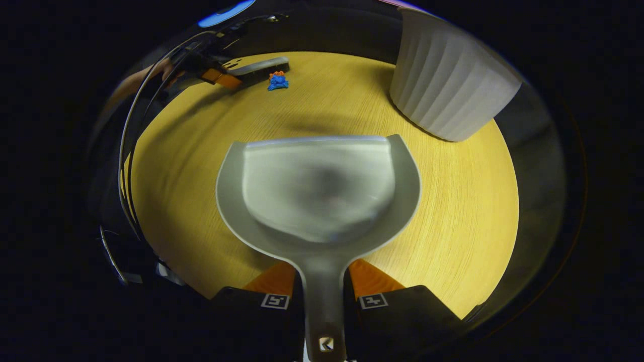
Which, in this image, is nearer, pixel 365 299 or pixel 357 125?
pixel 365 299

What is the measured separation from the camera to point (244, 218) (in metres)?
0.14

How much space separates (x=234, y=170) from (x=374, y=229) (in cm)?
16.2

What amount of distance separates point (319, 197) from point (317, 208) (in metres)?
0.01

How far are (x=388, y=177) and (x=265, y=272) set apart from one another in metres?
0.16

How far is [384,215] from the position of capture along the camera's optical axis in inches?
5.81

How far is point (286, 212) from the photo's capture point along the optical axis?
0.516 feet

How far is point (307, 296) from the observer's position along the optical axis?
0.08 meters

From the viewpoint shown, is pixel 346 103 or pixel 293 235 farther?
pixel 346 103

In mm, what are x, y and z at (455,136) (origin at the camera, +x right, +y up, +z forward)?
(208, 87, 177)

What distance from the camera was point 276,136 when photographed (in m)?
0.20

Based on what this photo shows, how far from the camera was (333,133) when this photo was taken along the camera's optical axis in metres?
0.20

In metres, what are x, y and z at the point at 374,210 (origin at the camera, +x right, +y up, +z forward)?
(0.051, -0.030, 0.154)

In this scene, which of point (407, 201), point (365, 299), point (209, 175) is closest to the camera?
point (365, 299)

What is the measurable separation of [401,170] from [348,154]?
0.06 m

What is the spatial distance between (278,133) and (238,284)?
0.754 feet

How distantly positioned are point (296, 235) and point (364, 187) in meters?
0.09

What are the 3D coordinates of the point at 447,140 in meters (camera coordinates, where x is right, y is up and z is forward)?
(0.200, 0.082, 0.193)

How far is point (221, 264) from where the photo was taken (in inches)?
5.75

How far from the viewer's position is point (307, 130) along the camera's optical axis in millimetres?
207

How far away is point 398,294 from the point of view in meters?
0.06

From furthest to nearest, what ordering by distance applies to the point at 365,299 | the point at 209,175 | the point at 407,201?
the point at 209,175 → the point at 407,201 → the point at 365,299
